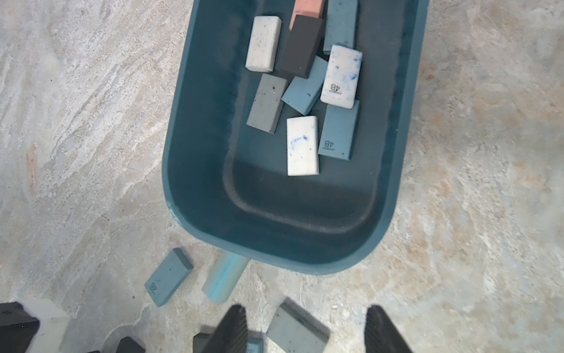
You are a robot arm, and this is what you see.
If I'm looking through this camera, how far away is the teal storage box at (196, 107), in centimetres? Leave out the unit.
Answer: 23.6
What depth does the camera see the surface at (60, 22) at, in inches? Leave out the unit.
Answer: 15.2
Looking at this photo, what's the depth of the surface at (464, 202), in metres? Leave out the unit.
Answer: 0.204
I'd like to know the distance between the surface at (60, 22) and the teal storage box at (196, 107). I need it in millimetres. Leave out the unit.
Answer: 287
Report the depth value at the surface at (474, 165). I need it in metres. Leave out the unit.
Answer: 0.202
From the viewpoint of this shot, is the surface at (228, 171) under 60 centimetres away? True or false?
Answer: True.
